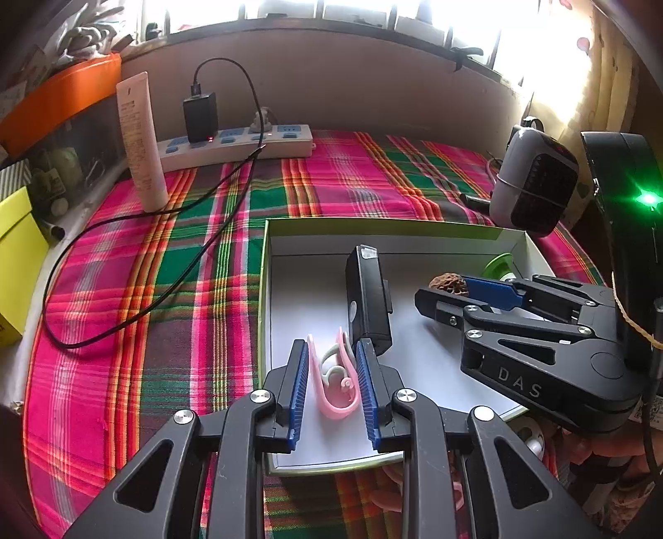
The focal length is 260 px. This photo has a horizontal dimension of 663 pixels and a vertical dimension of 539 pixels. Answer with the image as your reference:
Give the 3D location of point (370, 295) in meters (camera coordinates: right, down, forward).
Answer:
(0.021, 0.008, 0.139)

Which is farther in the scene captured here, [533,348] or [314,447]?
[314,447]

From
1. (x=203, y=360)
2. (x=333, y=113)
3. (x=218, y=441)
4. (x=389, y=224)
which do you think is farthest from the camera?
(x=333, y=113)

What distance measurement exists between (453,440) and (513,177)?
0.265 meters

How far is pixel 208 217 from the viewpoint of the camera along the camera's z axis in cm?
21.2

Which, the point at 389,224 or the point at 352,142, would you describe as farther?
the point at 352,142

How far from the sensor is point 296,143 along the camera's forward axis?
0.287m

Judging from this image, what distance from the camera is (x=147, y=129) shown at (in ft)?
0.507

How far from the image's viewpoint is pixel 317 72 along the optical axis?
1.120ft

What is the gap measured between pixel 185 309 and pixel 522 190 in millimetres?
327

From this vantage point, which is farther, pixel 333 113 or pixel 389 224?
pixel 333 113

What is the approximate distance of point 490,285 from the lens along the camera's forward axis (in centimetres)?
14.6

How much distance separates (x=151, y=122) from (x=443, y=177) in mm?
367

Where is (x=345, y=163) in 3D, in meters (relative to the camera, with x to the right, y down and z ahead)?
(0.018, -0.150, 0.303)

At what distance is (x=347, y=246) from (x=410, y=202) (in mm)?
113

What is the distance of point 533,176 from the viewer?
18.9 centimetres

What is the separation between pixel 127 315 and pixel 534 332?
241 mm

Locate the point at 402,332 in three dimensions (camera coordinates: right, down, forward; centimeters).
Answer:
(4.6, 3.3, 15.6)

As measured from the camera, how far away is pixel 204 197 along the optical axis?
0.752ft

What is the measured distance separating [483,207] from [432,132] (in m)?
0.304

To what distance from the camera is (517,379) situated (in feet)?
0.222

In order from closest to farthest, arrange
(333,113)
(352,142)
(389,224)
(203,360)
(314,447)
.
(314,447)
(203,360)
(389,224)
(352,142)
(333,113)

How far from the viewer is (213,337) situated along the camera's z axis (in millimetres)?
143

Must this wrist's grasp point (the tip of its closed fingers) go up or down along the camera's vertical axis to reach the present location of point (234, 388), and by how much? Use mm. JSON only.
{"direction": "down", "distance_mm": 24}

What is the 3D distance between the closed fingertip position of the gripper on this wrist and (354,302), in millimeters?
30

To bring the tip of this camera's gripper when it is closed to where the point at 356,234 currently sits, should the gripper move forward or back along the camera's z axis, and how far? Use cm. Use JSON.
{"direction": "forward", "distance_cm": 4.9}

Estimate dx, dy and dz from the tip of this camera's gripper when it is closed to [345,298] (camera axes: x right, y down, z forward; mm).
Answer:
(10, -24, 38)
